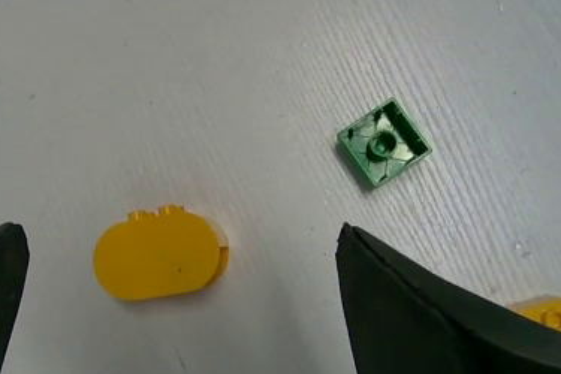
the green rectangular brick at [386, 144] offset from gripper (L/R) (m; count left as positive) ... -0.09
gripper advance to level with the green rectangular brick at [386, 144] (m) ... 0.11
